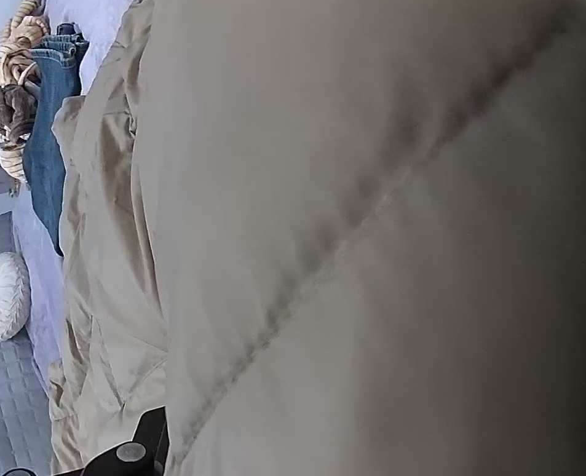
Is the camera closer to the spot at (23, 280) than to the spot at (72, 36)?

No.

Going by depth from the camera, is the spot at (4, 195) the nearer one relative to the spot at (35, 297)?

No.

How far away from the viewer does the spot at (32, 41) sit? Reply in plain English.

Roughly 78.8 centimetres.

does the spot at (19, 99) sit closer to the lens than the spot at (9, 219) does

Yes.

